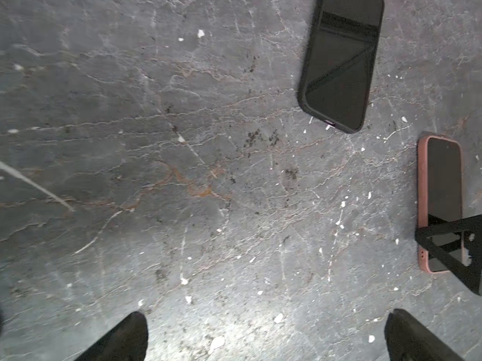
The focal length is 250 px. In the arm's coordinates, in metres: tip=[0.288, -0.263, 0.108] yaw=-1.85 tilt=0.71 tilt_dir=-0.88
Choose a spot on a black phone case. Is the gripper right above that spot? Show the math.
Black phone case: pixel (309, 111)
Where the gripper would land: (207, 275)
Offset right in the picture: about 0.086 m
Offset up in the picture: about 0.127 m
Picture right, in the arm's axes = (cos(yaw), sin(yaw)) = (cos(-1.85), sin(-1.85)) = (-0.276, -0.961)
Picture up, in the arm's axes = (-sin(yaw), cos(yaw)) = (0.961, -0.276)
Move = offset right * picture right + offset up * picture up = 0.086 * (-0.276, -0.961) + 0.127 * (0.961, -0.276) = (0.098, -0.118) m
New position = tip + move = (0.288, -0.263) + (0.098, -0.118) = (0.386, -0.381) m
Length of the move = sqrt(0.098^2 + (-0.118)^2) = 0.153 m
Lined up (within 0.02 m)? 0.153 >= 0.02, so no
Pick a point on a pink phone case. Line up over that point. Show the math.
Pink phone case: pixel (422, 178)
Where the gripper would land: (207, 275)
Offset right in the picture: about 0.246 m
Offset up in the picture: about 0.078 m
Picture right, in the arm's axes = (cos(yaw), sin(yaw)) = (cos(-1.85), sin(-1.85)) = (-0.276, -0.961)
Picture up, in the arm's axes = (-sin(yaw), cos(yaw)) = (0.961, -0.276)
Move = offset right * picture right + offset up * picture up = 0.246 * (-0.276, -0.961) + 0.078 * (0.961, -0.276) = (0.007, -0.258) m
New position = tip + move = (0.288, -0.263) + (0.007, -0.258) = (0.295, -0.521) m
Length of the move = sqrt(0.007^2 + (-0.258)^2) = 0.258 m
Lined up before the move (within 0.02 m)? 0.258 >= 0.02, so no
